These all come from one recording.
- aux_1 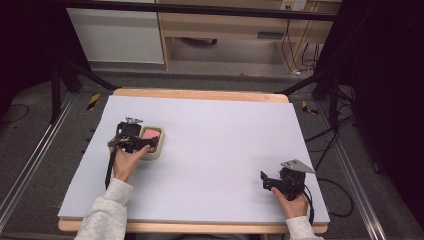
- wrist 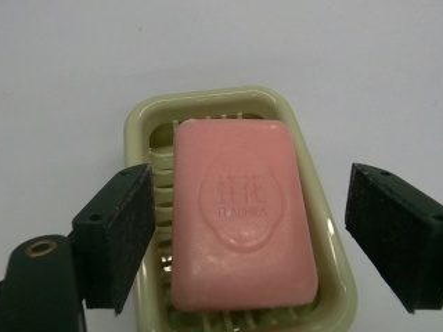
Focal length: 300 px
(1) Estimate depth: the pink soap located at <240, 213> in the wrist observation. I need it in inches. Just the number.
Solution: 4.3
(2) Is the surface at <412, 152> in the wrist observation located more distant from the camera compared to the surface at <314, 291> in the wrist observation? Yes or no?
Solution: Yes.
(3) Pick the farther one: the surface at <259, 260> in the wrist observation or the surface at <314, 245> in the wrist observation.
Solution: surface at <314, 245> in the wrist observation
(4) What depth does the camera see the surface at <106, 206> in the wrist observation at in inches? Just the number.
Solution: 2.9
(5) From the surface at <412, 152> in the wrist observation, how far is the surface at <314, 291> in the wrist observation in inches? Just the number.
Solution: 5.0
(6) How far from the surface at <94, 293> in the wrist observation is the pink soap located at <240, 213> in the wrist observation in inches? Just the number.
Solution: 2.2
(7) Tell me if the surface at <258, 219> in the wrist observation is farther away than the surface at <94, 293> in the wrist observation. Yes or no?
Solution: Yes.
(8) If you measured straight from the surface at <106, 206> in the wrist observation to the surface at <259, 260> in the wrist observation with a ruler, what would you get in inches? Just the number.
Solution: 2.2
